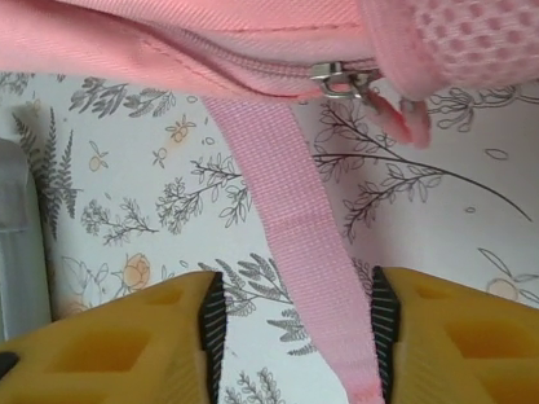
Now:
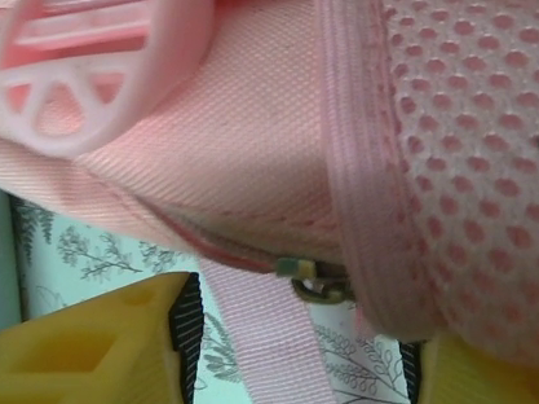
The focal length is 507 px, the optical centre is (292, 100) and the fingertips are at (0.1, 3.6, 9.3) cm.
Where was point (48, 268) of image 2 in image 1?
[72, 239]
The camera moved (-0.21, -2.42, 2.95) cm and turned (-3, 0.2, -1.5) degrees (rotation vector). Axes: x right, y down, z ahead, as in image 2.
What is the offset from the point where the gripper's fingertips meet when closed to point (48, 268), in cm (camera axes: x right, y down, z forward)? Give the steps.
Same point in image 1: (72, 239)
Lens distortion: small
Without the rotation = (72, 239) rotated by (3, -0.2, 1.5) degrees = (69, 205)
Disparity in y = 205 − 268 = -63 px
Pixels from centre = 205 − 100 = 105 px
Depth = (focal length × move down − pixels from centre × move ahead) ÷ disparity = (507 × (-2.42) − 105 × 2.95) ÷ (-63) = (-1226.94 − 309.75) ÷ (-63) = -1536.69 ÷ (-63) = 24.4 cm
Right of the camera ≈ -11.9 cm
Down from the camera ≈ 8.2 cm
From the fingertips = (right, down, depth) − fingertips = (-11.9, 8.2, 24.4) − (0.1, 3.6, 9.3) = (-12.0, 4.6, 15.1) cm
Is that point where the fingertips would close? no
